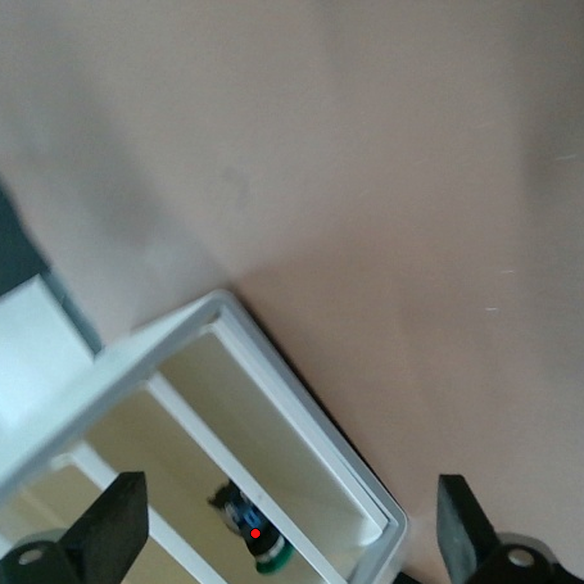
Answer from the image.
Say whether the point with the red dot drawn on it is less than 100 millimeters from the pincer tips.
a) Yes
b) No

b

